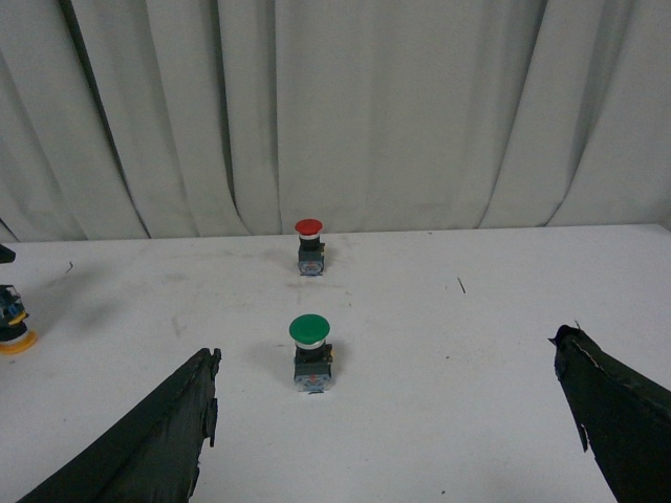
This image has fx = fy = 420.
> How far from the camera would you say the surface at (33, 265) is? Report lengths in inches. Answer in a sentence.
Looking through the camera, the surface at (33, 265) is about 25.4 inches away.
> For this image, determine the depth of the surface at (92, 395). Report lengths in inches. Answer in a sentence.
The depth of the surface at (92, 395) is 16.7 inches.
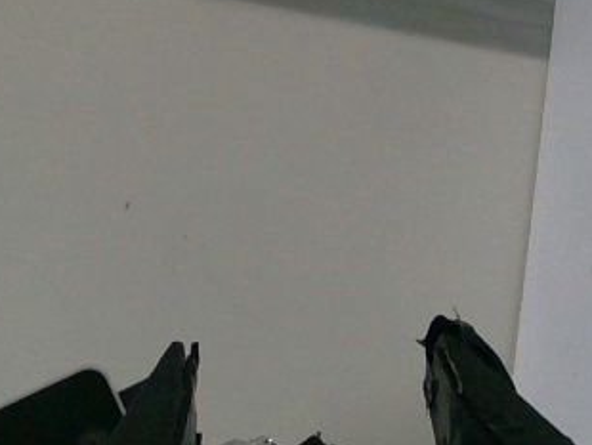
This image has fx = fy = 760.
> How far from the camera would you say the surface at (304, 214) is? Report lengths in inches. Answer in a sentence.
Looking through the camera, the surface at (304, 214) is about 31.0 inches away.
> For this image, determine the depth of the surface at (235, 310). Report lengths in inches. Answer in a sentence.
The depth of the surface at (235, 310) is 30.5 inches.
